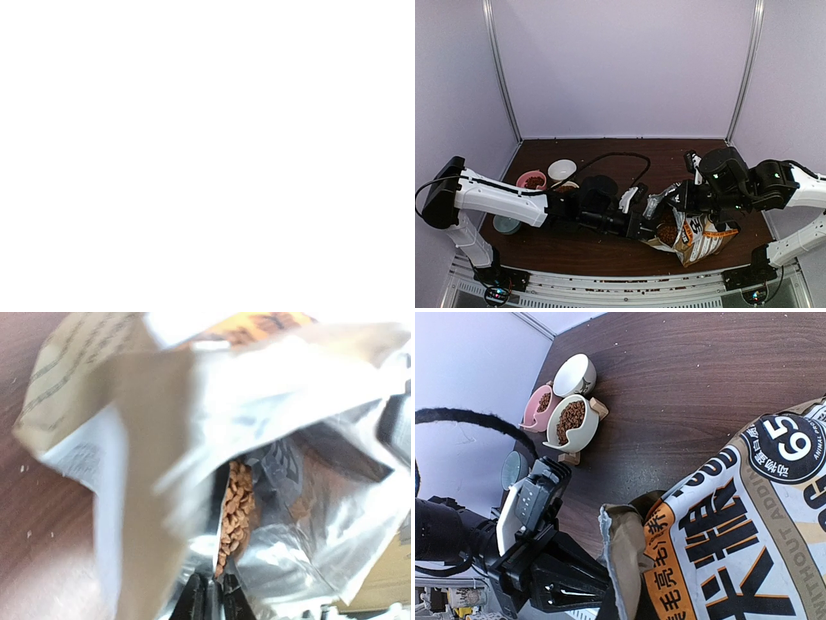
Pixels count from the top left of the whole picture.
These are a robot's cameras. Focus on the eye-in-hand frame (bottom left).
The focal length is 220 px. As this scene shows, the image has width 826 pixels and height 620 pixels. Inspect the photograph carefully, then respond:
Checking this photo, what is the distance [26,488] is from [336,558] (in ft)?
0.822

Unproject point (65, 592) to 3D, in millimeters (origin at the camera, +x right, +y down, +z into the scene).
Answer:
(-138, 114, 152)

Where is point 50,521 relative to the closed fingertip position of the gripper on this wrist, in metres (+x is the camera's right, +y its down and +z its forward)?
(-0.152, -0.007, 0.069)

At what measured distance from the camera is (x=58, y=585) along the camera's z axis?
0.488ft

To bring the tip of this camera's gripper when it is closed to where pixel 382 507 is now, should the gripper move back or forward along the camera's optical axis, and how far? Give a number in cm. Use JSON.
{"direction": "back", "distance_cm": 1.9}

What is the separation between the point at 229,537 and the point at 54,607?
18.4 cm

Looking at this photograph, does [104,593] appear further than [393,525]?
Yes

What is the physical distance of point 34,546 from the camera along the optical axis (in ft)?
0.469

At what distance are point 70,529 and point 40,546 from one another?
35 mm

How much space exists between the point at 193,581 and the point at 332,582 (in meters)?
0.092

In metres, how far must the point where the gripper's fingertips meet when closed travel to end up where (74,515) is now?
0.163

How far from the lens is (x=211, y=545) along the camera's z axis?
0.089 m

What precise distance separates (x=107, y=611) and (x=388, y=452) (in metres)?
0.254

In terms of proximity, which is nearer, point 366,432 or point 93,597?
point 366,432

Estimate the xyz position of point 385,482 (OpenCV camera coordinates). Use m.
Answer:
(0.066, 0.004, 0.063)

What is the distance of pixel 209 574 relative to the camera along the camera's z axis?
0.275 ft

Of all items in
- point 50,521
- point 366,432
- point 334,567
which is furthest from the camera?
point 50,521

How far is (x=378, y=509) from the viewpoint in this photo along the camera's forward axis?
76 millimetres

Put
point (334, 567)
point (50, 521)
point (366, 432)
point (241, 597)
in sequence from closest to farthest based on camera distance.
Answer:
1. point (366, 432)
2. point (241, 597)
3. point (334, 567)
4. point (50, 521)

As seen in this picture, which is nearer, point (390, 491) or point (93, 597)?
point (390, 491)

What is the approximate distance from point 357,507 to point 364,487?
0.013 m

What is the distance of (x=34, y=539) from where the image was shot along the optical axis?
0.474 feet

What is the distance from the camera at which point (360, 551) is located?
94mm

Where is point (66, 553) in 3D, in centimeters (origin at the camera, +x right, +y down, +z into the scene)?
(-13.8, 7.8, 16.5)

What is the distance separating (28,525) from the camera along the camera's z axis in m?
0.144

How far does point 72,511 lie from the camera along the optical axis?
0.182m

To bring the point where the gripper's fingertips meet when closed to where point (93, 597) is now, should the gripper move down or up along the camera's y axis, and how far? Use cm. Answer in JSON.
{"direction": "down", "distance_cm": 7.3}
